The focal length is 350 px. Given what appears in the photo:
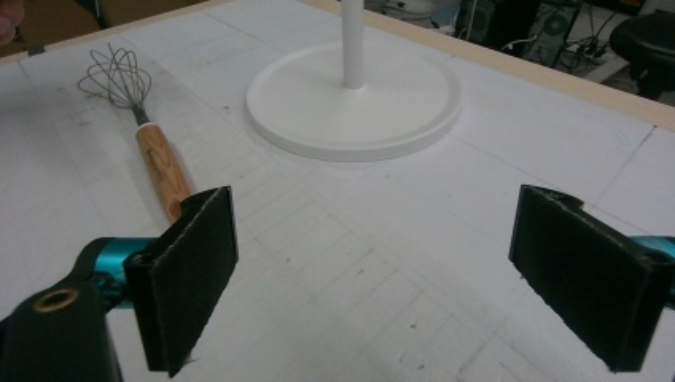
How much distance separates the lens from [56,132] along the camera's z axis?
1.068 ft

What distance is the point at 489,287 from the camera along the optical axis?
187 millimetres

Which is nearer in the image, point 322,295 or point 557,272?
point 557,272

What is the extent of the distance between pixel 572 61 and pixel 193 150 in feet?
5.937

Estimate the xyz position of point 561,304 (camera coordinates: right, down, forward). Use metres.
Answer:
(0.054, 0.027, 0.083)

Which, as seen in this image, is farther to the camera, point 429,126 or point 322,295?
point 429,126

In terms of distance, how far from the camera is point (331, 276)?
198 mm

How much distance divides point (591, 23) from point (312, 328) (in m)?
2.050

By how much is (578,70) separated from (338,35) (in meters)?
1.506

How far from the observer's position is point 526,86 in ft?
1.110

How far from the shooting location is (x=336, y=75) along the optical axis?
1.154 ft

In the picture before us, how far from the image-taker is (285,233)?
22.4 centimetres

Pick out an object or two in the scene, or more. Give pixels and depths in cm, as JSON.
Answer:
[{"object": "whisk", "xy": [159, 163], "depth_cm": 24.9}]

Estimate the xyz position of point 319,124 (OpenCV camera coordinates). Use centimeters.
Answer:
(-1.4, -5.6, 29.1)

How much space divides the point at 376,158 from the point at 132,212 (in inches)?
7.17

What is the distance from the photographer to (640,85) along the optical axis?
3.112 feet

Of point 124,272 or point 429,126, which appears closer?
point 124,272

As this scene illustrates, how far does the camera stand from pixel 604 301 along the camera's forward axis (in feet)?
0.230
